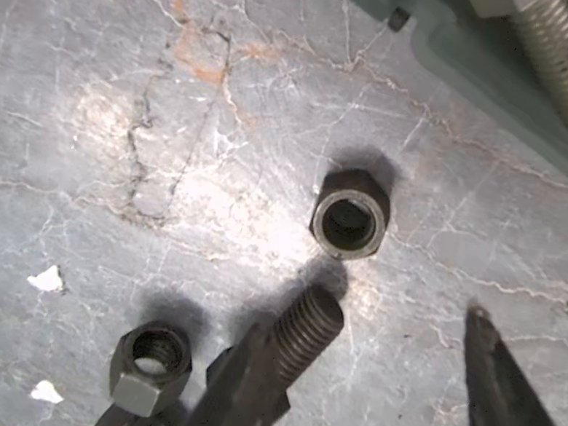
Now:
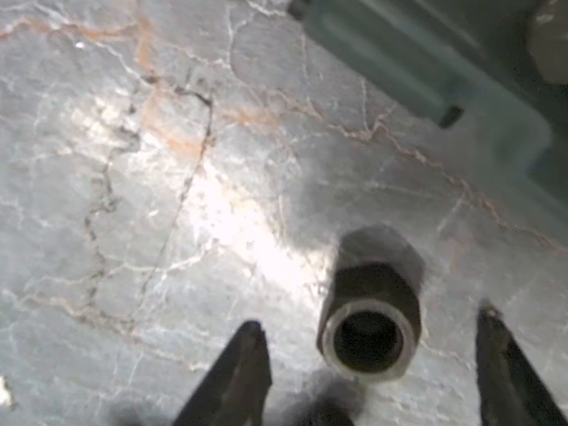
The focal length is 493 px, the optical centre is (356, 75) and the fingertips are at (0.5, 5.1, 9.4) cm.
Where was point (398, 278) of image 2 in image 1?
[373, 180]
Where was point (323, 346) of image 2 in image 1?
[314, 229]
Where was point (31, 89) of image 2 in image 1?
[89, 28]
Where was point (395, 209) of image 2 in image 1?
[371, 126]
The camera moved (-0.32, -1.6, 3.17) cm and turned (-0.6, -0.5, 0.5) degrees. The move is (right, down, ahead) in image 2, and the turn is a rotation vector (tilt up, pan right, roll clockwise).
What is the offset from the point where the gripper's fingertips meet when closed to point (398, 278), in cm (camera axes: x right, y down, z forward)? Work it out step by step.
Match in image 1: (373, 180)
Lens distortion: small
Corrected for the turn = (373, 180) rotated by (0.6, 0.5, -0.5) degrees = (378, 174)
Disparity in y = 174 - 278 = -104 px
Pixels from centre = 174 - 75 = 99 px
Depth = (focal length · move down - pixels from centre · move ahead) / disparity = (493 · (-1.6) - 99 · 3.17) / (-104) = (-788.8 - 313.83) / (-104) = -1102.63 / (-104) = 10.6 cm
Right of the camera ≈ 0.9 cm
Down from the camera ≈ 4.1 cm
From the fingertips = (right, down, depth) - fingertips = (0.9, 4.1, 10.6) - (0.5, 5.1, 9.4) = (0.4, -1.0, 1.2) cm
Between the fingers? maybe
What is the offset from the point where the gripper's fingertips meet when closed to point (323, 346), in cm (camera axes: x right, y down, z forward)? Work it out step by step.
Match in image 1: (314, 229)
Lens distortion: small
Corrected for the turn = (314, 229) rotated by (0.6, 0.5, -0.5) degrees = (320, 224)
Disparity in y = 224 - 346 = -122 px
Pixels from centre = 224 - 75 = 149 px
Depth = (focal length · move down - pixels from centre · move ahead) / disparity = (493 · (-1.6) - 149 · 3.17) / (-122) = (-788.8 - 472.33) / (-122) = -1261.13 / (-122) = 10.3 cm
Right of the camera ≈ -0.7 cm
Down from the camera ≈ 5.3 cm
From the fingertips = (right, down, depth) - fingertips = (-0.7, 5.3, 10.3) - (0.5, 5.1, 9.4) = (-1.2, 0.2, 0.9) cm
Between the fingers? maybe
